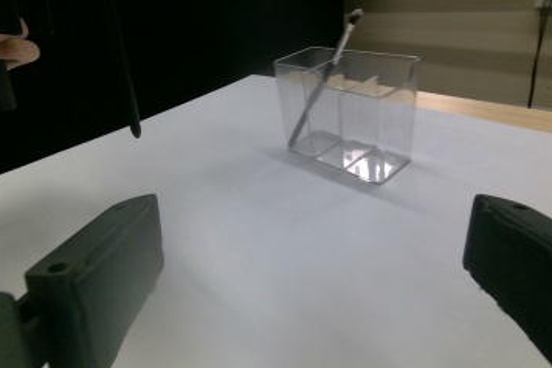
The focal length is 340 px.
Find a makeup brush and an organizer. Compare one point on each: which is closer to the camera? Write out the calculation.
Makeup brush: pixel (312, 98), depth ≈ 31.4 cm
Organizer: pixel (348, 93), depth ≈ 27.9 cm
Depths: 27.9 < 31.4
Closer to the camera: organizer
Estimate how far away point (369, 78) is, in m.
0.320
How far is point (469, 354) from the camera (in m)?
0.176
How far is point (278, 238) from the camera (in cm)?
27.1
